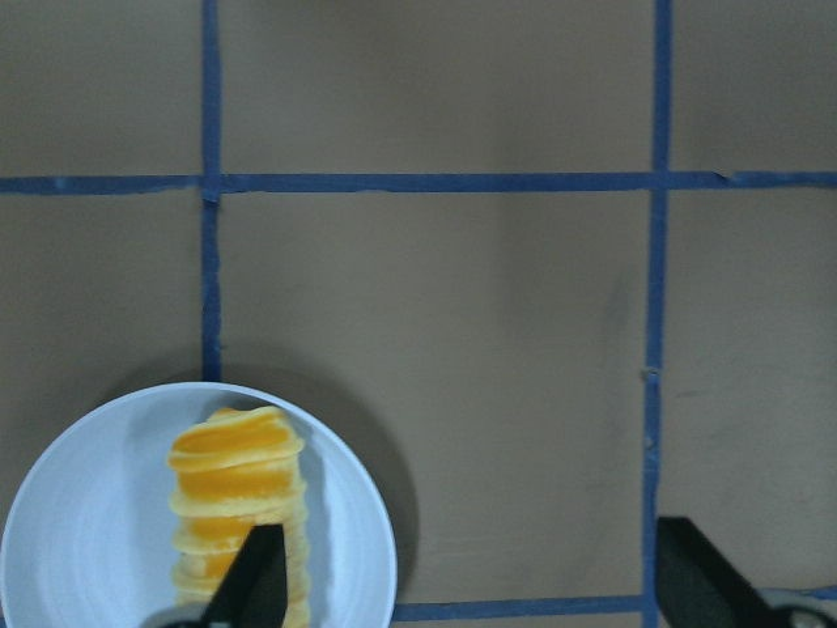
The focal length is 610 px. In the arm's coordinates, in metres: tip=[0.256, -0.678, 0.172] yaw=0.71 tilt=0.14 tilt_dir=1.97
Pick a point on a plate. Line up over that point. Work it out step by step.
Plate: at (88, 555)
Going straight down, the gripper lands at: (431, 424)
Gap right in the picture ≈ -0.189 m
Gap up in the picture ≈ -0.065 m
Picture right, in the arm's axes = (cos(yaw), sin(yaw)) = (cos(0.71), sin(0.71)) = (0.758, 0.652)
Picture up, in the arm's axes = (-sin(yaw), cos(yaw)) = (-0.652, 0.758)
Move = gap right × picture right + gap up × picture up = -0.189 × (0.758, 0.652) + (-0.065) × (-0.652, 0.758) = (-0.101, -0.172) m
New position = tip + move = (0.256, -0.678) + (-0.101, -0.172) = (0.155, -0.850) m
Length of the move = √((-0.101)² + (-0.172)²) = 0.199 m
Lined up already (within 0.02 m)? 0.199 ≥ 0.02, so no
